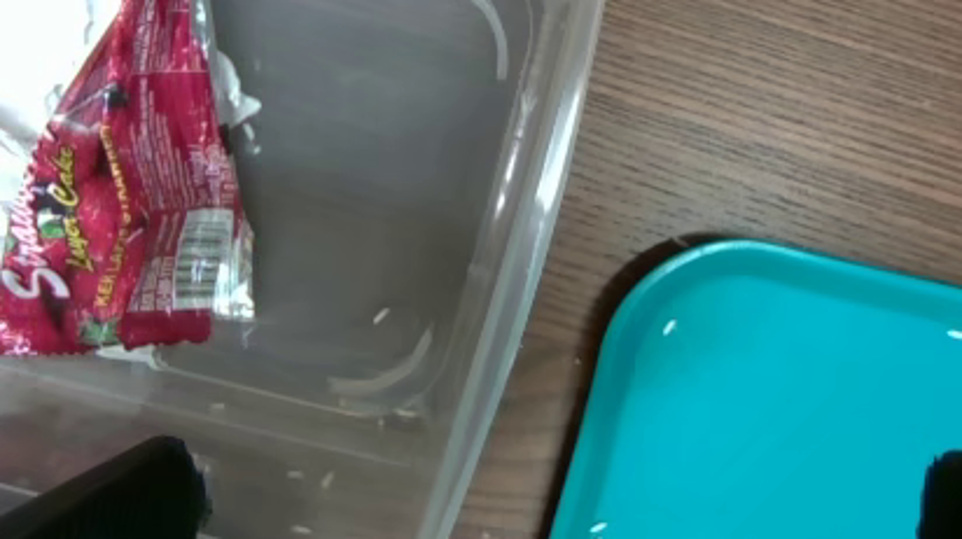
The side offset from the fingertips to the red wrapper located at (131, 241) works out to 12.8 cm left.
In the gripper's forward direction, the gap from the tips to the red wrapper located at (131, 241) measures 12.7 cm.
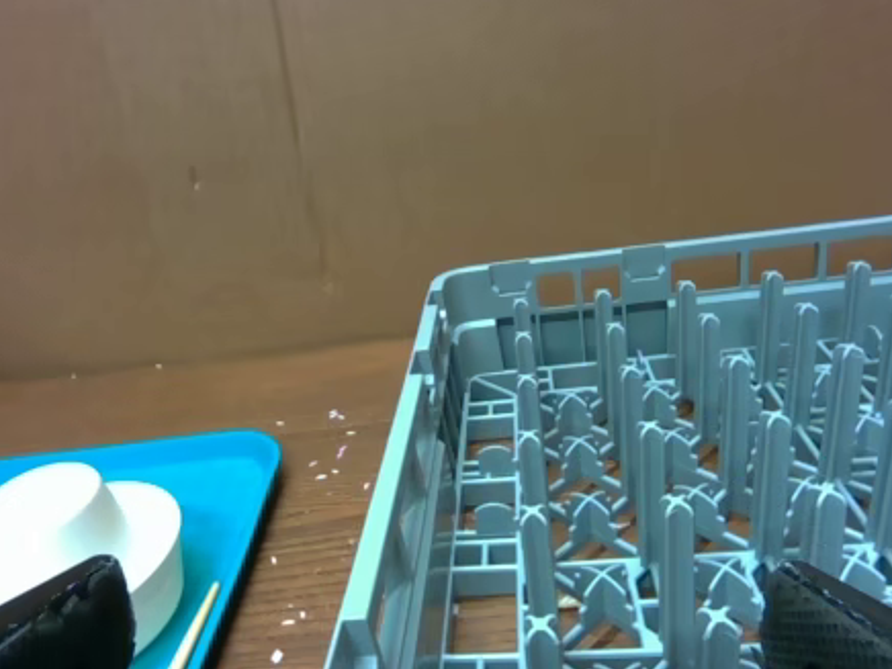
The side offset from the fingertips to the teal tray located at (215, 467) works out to 16.6 cm left.
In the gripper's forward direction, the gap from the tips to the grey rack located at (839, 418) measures 22.4 cm.
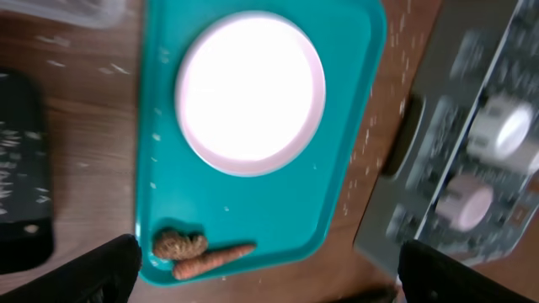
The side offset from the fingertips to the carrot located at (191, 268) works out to 10.4 cm left.
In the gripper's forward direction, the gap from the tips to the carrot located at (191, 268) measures 18.4 cm.
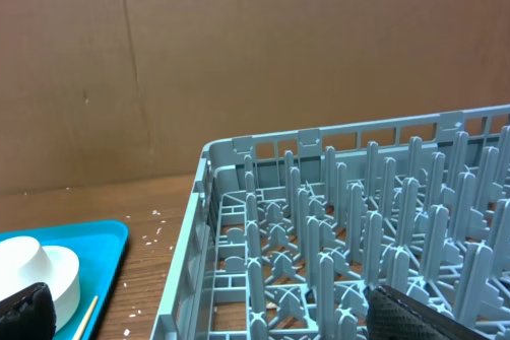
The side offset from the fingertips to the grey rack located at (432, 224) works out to 19.4 cm right.
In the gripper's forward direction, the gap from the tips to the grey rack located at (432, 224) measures 17.4 cm.
